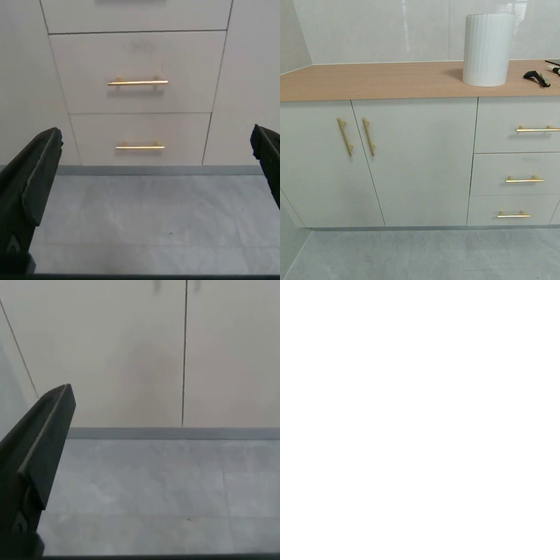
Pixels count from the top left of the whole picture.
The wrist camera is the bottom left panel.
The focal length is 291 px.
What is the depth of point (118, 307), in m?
0.609
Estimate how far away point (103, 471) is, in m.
0.885
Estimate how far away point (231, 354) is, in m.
0.693
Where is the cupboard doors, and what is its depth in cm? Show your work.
Location: (100, 331)
Edges: (15, 334), (184, 334)
Span in the image = 184 - 15 = 169 px
Physical span ≈ 38.0 cm
Distance from the camera = focal length · physical span / span in the image = 291 · 38.0 / 169 = 65.4 cm
